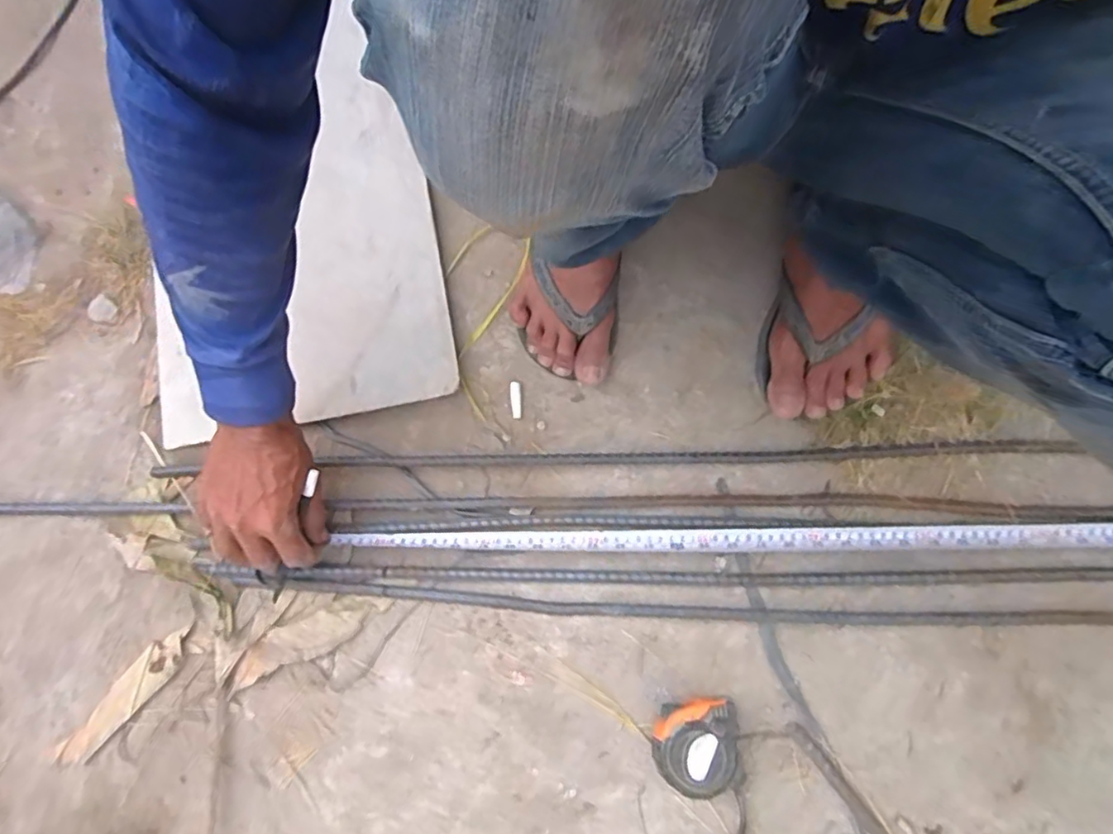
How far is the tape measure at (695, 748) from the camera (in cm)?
50.8
